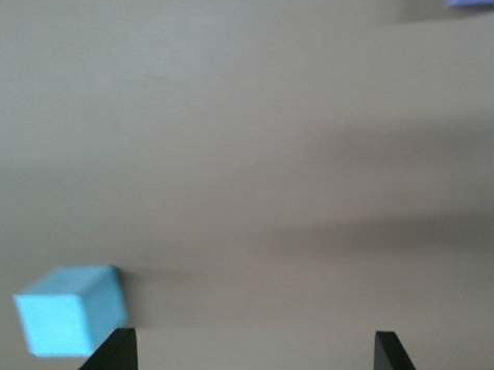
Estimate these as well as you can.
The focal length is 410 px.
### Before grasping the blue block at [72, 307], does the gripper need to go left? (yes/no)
yes

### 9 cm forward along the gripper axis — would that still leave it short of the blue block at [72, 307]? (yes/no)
yes

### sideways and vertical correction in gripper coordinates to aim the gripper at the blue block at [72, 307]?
16.9 cm left; 5.9 cm down

